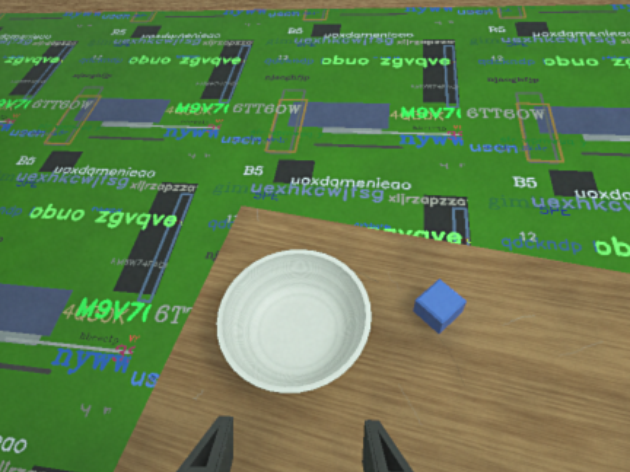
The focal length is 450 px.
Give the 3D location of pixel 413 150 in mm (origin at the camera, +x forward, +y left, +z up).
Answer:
(371, -82, 71)

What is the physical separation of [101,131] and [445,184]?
31.7 centimetres

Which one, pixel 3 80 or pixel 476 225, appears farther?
pixel 3 80

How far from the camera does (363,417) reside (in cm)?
25.3

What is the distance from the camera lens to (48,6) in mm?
2029

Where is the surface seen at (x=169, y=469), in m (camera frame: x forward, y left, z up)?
(0.246, 0.079, -0.127)

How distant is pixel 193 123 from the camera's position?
1.367 ft

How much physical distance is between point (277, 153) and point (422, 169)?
0.399ft

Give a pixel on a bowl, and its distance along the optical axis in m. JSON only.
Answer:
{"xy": [293, 321], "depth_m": 0.286}

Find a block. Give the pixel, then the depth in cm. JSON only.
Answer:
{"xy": [439, 306], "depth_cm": 26.9}

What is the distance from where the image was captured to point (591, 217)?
31.8 centimetres

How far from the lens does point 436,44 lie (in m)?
0.46

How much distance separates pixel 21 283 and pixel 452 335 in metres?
0.30

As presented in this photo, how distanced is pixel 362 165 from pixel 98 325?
22.9cm

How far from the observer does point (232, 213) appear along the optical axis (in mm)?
348

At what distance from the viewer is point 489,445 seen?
9.45 inches

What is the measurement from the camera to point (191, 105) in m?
0.43
